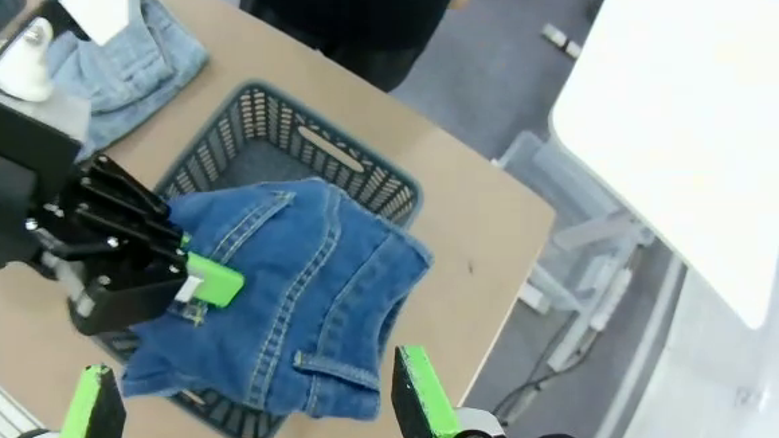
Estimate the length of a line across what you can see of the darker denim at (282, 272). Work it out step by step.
Real size ≈ 14.7 cm
Endpoints: (264, 410), (295, 182)
Size in the image = √((295 − 264)² + (410 − 182)²) = 230 px
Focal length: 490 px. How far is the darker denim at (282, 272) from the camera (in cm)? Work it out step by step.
Depth = focal length × real size / size in the image = 490 × 14.7 / 230 = 31.3 cm
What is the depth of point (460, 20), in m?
1.713
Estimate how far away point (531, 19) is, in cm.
177.5
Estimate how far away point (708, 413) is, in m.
1.117
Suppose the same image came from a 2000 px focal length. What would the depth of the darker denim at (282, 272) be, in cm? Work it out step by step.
Depth = focal length × real size / size in the image = 2000 × 14.7 / 230 = 127.8 cm
